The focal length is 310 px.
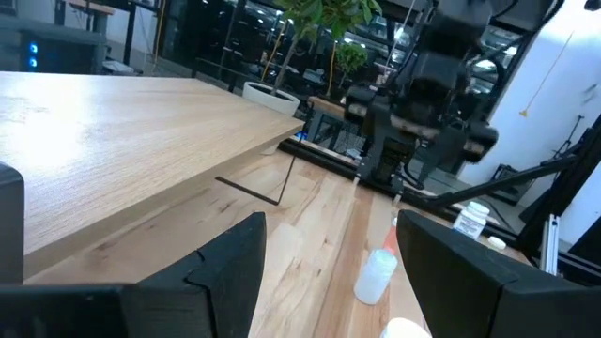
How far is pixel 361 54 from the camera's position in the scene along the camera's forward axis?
9.492 ft

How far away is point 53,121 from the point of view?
0.193 m

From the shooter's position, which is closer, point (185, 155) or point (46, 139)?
point (46, 139)

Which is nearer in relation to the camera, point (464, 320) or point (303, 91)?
point (464, 320)

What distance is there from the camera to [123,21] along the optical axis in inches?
126.79

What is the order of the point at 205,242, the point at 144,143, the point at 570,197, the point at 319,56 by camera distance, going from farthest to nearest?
the point at 319,56 > the point at 570,197 > the point at 205,242 > the point at 144,143

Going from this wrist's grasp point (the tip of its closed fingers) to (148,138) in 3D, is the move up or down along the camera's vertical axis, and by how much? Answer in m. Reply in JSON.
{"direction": "up", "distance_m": 0.044}

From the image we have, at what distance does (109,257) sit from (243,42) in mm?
3670

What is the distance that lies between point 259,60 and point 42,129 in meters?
3.640

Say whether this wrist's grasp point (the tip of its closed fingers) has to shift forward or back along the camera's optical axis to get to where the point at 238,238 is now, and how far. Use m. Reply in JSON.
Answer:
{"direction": "back", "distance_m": 0.027}

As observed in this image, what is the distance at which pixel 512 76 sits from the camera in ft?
11.887

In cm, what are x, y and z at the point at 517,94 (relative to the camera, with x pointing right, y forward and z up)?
(259.0, 363.7, 95.2)

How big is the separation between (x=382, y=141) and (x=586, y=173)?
0.579 metres

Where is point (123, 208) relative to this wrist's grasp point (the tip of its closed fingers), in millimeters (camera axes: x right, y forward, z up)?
(-93, 30, 3)

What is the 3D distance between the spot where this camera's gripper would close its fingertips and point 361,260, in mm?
357

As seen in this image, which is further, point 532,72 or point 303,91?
point 532,72

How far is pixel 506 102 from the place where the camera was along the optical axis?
3.681 metres

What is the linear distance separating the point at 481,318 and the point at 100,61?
11.800 ft

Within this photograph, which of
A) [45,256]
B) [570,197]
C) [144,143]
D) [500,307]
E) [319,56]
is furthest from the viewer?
[319,56]

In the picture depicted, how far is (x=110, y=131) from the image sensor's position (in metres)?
0.208

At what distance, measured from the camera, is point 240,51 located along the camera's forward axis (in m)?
3.575

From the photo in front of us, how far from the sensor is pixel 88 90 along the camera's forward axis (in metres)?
0.269

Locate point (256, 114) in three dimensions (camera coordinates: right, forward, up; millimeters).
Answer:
(-63, 412, 80)

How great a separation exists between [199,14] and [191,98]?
3.788 meters

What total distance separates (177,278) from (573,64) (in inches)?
187.88

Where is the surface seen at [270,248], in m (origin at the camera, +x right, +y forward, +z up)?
(-0.043, 0.399, -0.099)

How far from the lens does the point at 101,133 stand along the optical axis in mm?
201
